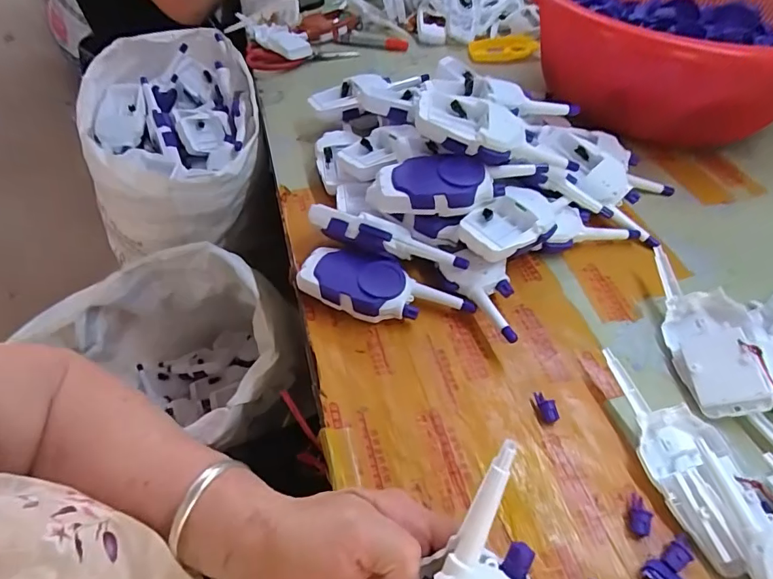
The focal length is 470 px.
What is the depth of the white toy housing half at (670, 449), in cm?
35.4
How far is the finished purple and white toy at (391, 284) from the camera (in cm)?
45.1
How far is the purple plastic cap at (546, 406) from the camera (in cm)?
38.6
